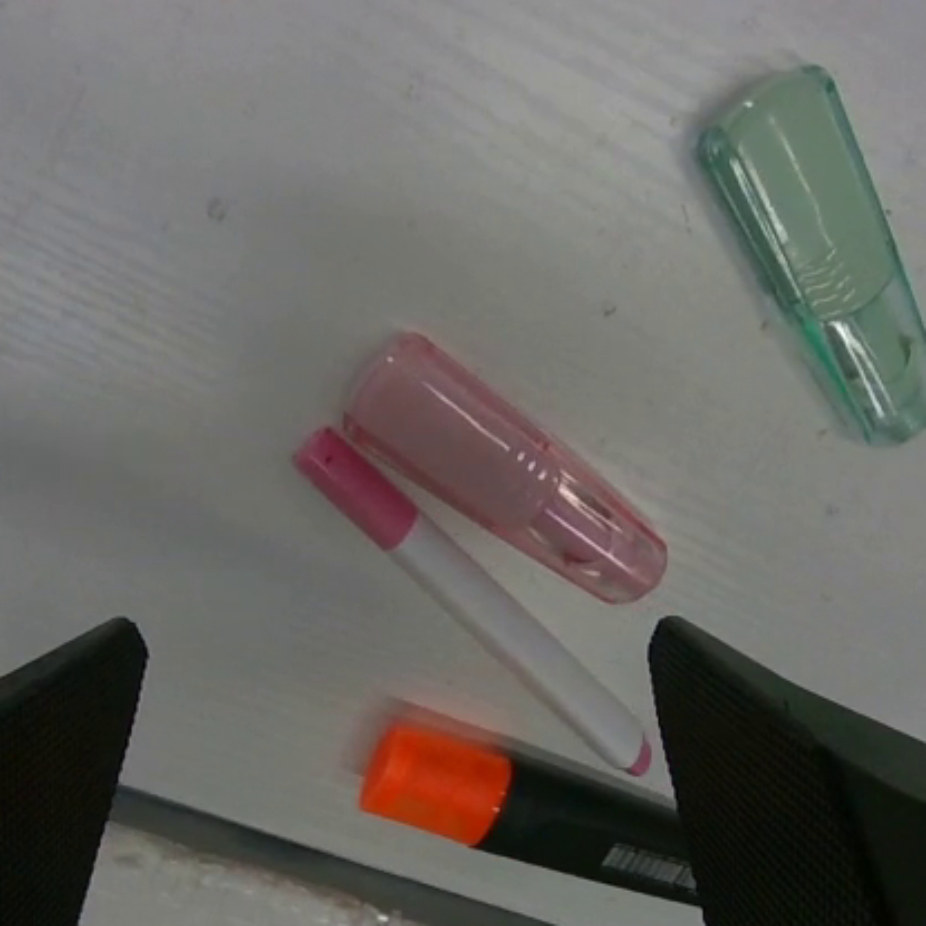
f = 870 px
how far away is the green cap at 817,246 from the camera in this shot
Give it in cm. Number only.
18.4
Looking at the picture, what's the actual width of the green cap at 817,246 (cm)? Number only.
2.9
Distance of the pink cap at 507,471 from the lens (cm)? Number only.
19.1
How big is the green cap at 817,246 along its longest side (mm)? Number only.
85
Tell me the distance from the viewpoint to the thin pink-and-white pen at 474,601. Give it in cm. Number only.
21.1
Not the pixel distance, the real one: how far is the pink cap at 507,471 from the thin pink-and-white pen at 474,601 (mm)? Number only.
36
